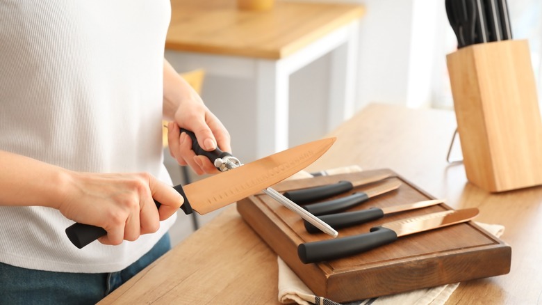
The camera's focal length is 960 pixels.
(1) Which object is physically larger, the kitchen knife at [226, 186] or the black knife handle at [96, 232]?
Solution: kitchen knife
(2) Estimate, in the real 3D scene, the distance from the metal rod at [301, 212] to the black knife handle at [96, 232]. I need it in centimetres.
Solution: 23.4
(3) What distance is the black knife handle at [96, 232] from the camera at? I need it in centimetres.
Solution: 101.1
